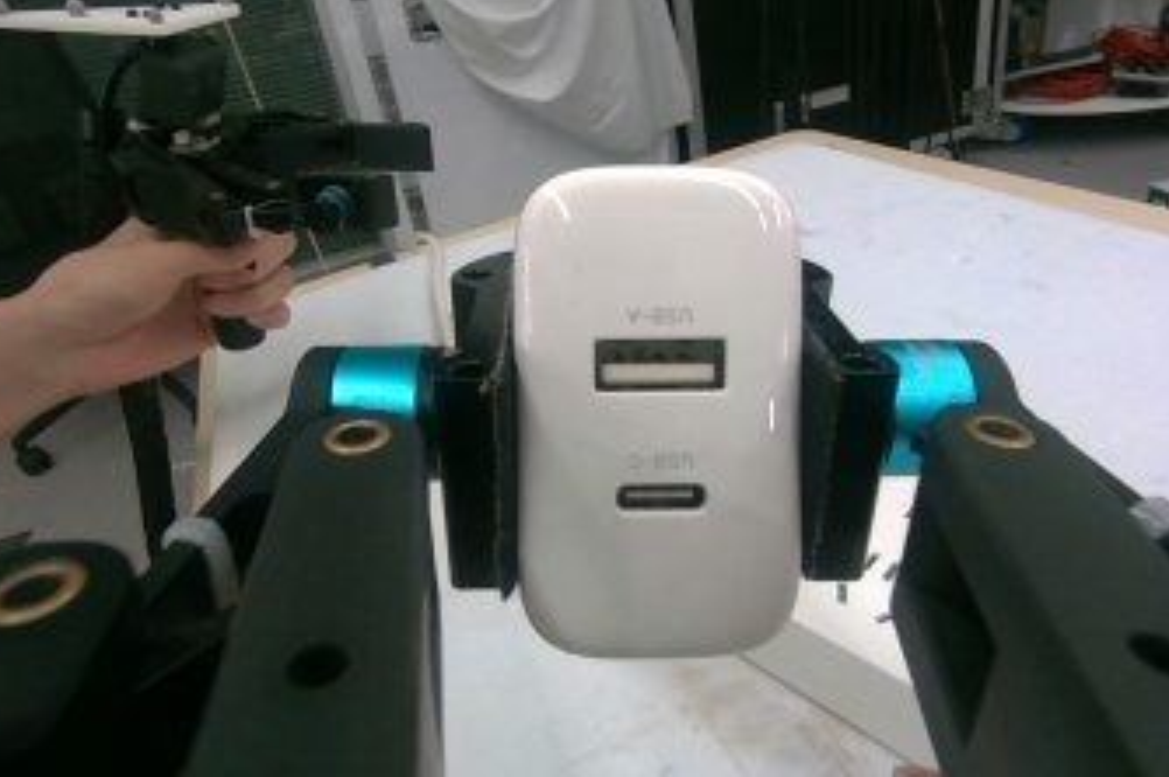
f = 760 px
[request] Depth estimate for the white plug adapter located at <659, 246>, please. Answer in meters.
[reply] 0.085 meters
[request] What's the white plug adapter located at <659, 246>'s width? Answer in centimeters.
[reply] 3.2 centimeters
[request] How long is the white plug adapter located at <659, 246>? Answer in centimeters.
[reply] 5.8 centimeters
